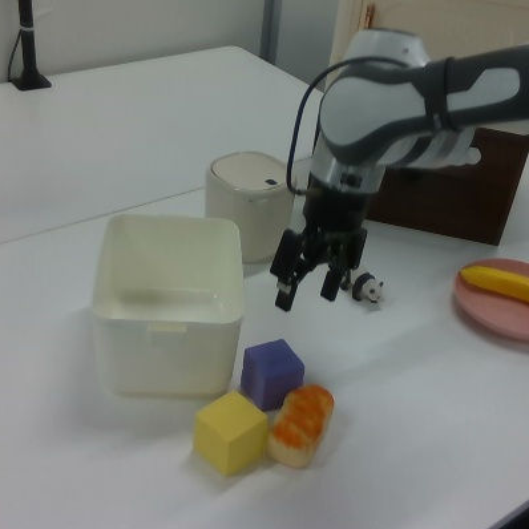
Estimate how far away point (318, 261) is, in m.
0.974
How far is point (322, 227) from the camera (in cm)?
96.2
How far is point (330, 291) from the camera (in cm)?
105.3
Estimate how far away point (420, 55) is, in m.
0.870
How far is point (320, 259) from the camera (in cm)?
97.6
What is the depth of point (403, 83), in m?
0.749
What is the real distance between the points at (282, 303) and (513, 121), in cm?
38.2
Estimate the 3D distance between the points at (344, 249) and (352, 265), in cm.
5.4
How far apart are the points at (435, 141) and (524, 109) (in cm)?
15.3
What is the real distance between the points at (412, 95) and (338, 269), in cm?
34.7
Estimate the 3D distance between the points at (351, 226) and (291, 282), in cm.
9.7
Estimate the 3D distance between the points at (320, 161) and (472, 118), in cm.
25.8
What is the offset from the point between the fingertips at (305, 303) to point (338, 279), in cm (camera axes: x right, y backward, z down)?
4.4, -1.6, -3.0
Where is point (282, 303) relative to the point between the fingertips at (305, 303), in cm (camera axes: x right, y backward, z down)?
-3.0, 4.9, -0.4
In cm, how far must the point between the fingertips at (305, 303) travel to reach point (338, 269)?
6.4
